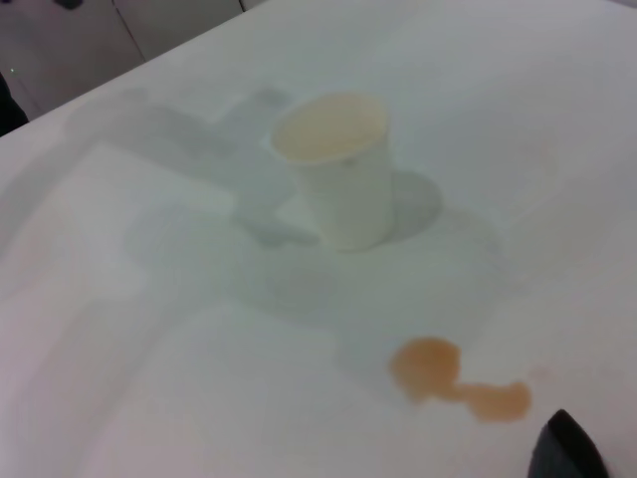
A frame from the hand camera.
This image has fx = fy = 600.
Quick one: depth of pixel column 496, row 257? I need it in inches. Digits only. 15
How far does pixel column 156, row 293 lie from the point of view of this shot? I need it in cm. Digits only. 42
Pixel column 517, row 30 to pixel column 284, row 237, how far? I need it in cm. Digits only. 30
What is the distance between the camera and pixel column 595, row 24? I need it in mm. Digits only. 520
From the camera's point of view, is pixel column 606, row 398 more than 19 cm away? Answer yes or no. yes
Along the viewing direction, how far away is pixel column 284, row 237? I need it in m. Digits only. 0.43
